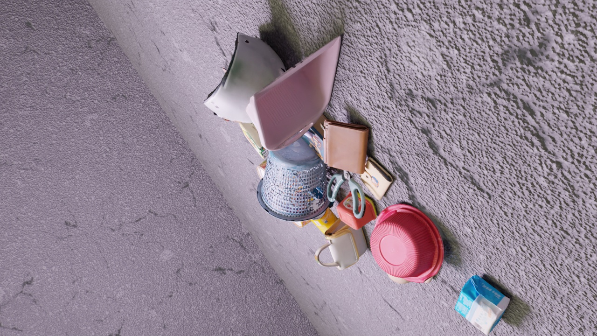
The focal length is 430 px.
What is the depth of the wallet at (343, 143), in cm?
100.5
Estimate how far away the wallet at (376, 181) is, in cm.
105.0
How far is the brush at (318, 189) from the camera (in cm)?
136.1
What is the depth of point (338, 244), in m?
1.297
